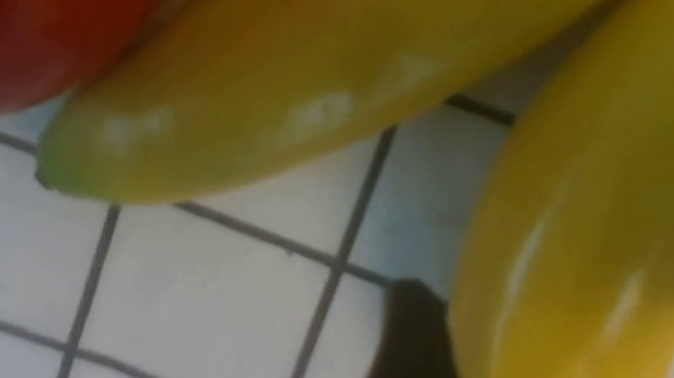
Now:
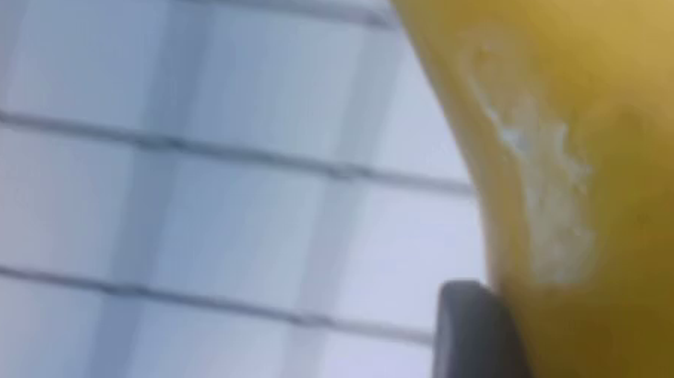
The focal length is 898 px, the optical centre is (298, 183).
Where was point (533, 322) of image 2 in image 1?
moved
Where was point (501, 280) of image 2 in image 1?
moved
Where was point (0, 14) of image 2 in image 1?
out of view
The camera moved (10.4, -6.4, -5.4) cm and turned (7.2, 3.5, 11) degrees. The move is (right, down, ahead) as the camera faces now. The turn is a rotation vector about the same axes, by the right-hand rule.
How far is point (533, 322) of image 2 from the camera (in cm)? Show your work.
Same point in image 1: it moved, so can't triangulate
Estimated depth ≈ 10.8 cm
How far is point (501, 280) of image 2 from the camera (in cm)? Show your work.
Same point in image 1: it moved, so can't triangulate
Estimated depth ≈ 11.3 cm
